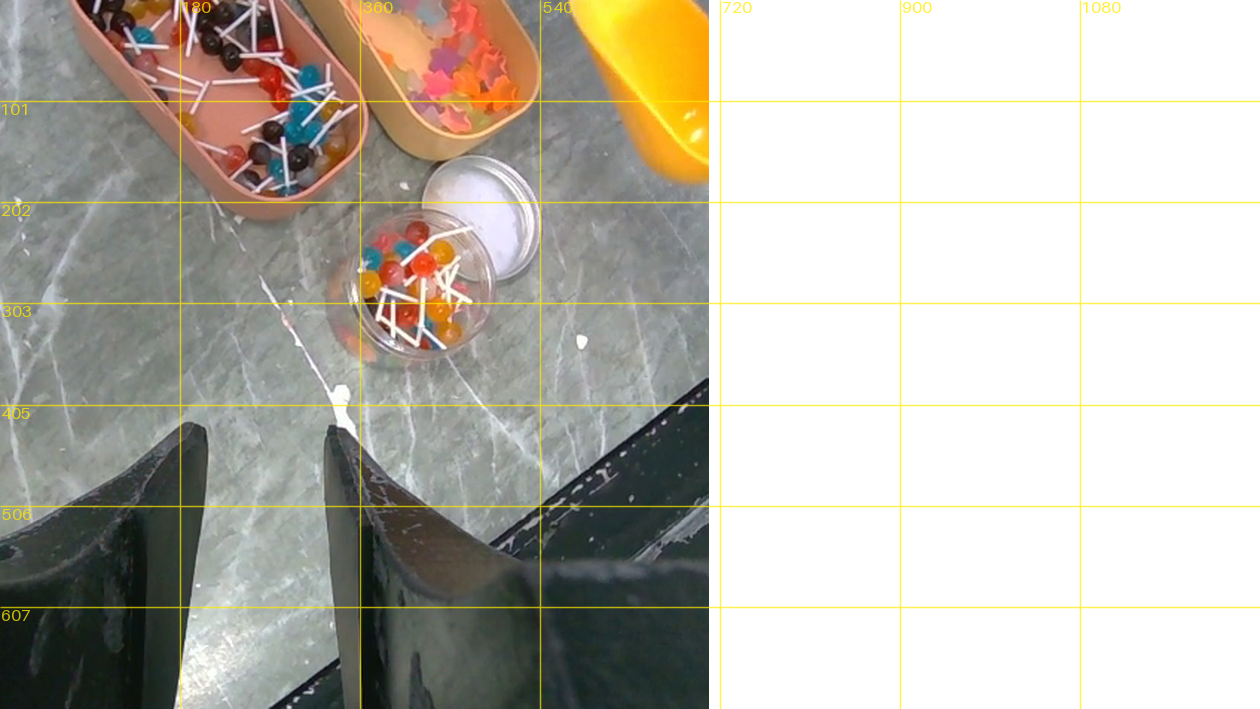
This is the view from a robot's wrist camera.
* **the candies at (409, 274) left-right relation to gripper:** right
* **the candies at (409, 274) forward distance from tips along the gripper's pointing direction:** 18.4 cm
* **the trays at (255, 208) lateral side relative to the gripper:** left
